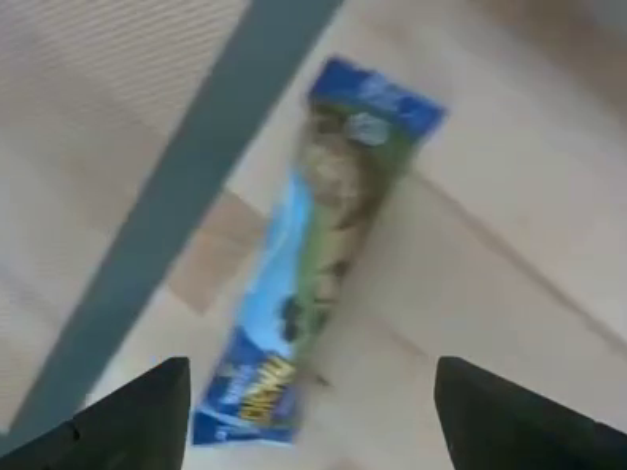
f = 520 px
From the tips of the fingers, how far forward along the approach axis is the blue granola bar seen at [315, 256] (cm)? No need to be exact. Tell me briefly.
The blue granola bar seen at [315, 256]: 6 centimetres.
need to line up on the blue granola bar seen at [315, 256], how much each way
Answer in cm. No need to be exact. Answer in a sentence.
Move the gripper 0 centimetres to the right and 1 centimetre up.
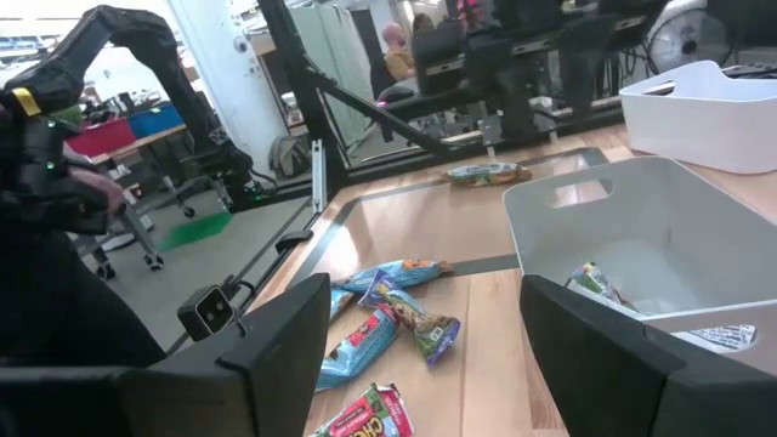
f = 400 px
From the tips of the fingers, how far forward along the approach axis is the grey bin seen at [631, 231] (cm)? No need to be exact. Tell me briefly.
The grey bin seen at [631, 231]: 24 centimetres.
